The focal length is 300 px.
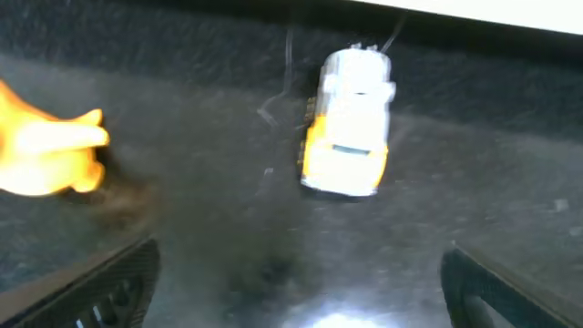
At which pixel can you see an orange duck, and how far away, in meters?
(45, 152), 0.187 meters

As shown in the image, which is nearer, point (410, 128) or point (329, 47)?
point (410, 128)

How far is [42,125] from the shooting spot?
0.599ft

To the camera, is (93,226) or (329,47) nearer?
(93,226)

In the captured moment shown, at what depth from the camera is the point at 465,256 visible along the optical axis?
85 mm

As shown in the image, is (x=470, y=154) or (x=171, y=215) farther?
(x=470, y=154)

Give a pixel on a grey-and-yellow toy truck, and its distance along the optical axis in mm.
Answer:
[351,123], 204 mm

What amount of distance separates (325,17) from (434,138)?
0.170 metres

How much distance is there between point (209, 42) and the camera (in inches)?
11.84

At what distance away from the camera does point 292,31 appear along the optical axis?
0.310 meters

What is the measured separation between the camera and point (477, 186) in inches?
10.23

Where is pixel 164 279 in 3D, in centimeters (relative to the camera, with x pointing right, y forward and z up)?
(-9.4, 22.9, -8.9)

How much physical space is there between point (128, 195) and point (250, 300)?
132 millimetres

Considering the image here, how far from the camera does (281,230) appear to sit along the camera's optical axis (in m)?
0.243

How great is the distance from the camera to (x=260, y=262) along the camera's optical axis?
235 mm

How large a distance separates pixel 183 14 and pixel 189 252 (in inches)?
9.64

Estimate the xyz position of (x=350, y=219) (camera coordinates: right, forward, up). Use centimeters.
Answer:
(5.5, 24.8, -4.6)

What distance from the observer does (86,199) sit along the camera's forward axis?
0.244m

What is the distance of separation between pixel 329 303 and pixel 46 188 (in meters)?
0.219
